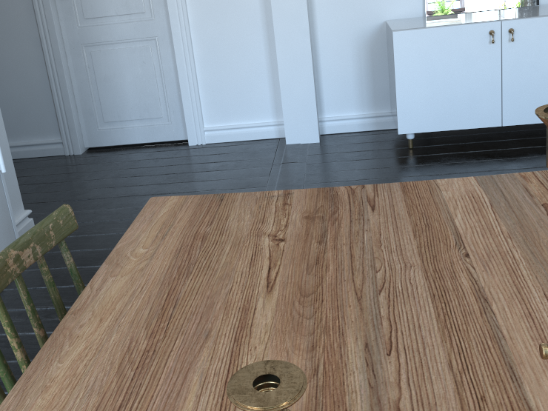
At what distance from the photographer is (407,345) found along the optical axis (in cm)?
91

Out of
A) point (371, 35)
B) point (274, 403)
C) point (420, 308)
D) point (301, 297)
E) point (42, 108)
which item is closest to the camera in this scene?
point (274, 403)

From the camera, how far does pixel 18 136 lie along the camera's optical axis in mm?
4705

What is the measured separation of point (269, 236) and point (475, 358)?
0.52 meters

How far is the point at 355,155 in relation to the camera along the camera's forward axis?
3.99 m

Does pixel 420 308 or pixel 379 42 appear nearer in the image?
pixel 420 308

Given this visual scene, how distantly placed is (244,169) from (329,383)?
3.13 m

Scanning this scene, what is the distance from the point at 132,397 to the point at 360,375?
30 centimetres

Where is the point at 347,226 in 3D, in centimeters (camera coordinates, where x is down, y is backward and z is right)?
(4, -130, 15)

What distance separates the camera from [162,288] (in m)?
1.14

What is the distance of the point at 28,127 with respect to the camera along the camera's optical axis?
4.67 meters

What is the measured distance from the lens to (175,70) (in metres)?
4.47

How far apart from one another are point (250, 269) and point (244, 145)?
10.9 ft

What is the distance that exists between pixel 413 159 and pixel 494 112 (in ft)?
1.78

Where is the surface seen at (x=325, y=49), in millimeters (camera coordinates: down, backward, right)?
(-1039, -4272, 343)

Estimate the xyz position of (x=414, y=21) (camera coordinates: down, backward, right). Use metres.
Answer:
(-2.07, -7.20, 1.58)

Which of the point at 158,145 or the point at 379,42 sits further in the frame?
the point at 158,145

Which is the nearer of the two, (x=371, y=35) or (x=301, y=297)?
(x=301, y=297)

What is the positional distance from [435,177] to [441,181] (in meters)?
2.09

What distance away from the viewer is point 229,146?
447 centimetres

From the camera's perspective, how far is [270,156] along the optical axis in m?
4.15

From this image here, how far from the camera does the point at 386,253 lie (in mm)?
1173

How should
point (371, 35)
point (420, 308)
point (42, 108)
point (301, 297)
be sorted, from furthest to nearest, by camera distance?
point (42, 108) > point (371, 35) > point (301, 297) > point (420, 308)
